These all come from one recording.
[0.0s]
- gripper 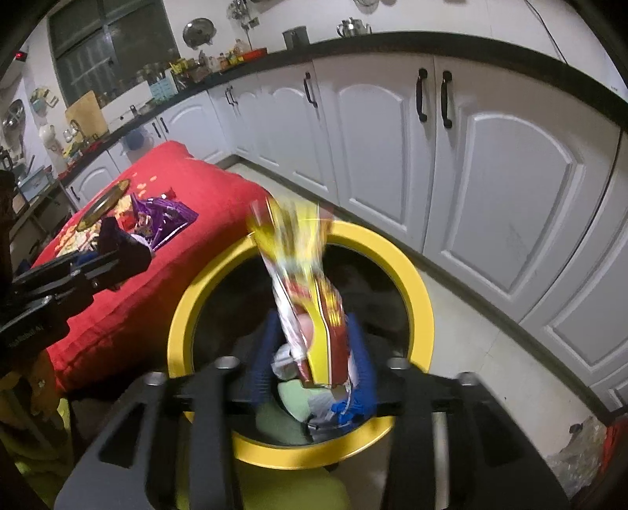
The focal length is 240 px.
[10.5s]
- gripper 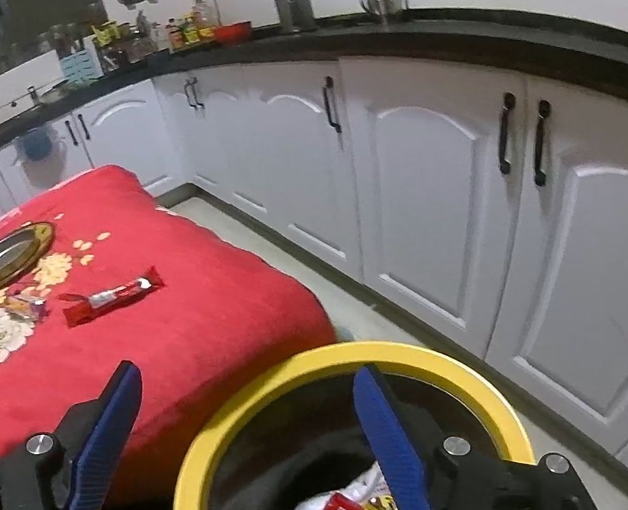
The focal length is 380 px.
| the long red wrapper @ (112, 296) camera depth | 32.9 cm |
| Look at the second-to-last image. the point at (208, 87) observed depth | 125.9 cm |
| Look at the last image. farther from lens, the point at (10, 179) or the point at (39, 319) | The point at (10, 179) |
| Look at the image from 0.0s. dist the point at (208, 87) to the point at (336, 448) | 189.4 cm |
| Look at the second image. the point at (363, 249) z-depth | 96.7 cm |
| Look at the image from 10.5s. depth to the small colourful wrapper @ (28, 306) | 32.9 cm |
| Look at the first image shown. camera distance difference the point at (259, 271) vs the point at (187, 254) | 6.6 cm |
